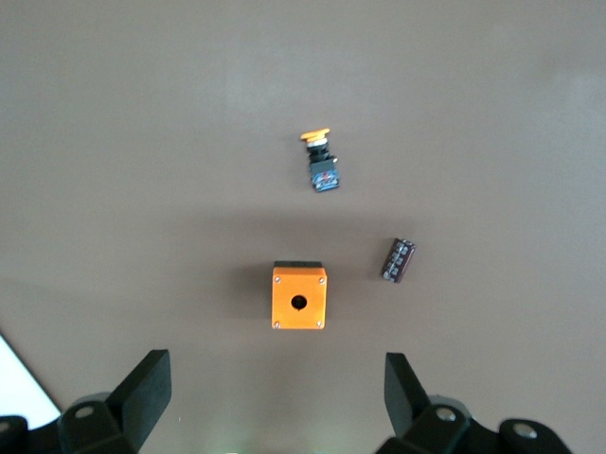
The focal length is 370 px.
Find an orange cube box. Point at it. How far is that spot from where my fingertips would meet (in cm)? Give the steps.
Where the fingertips would meet: pixel (281, 361), depth: about 16.4 cm
Orange cube box: pixel (299, 283), depth: about 48.4 cm
Forward = object depth - fingertip depth = 48.4 - 16.4 = 32.0 cm
Right of the fingertips: about 0.3 cm
Down from the fingertips: about 1.3 cm
Straight-line distance = sqrt(forward^2 + right^2 + down^2) = sqrt(32.0^2 + 0.3^2 + 1.3^2) = 32.0 cm
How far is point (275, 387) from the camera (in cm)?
59.1
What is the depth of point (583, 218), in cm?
54.8
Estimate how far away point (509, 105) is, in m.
0.503
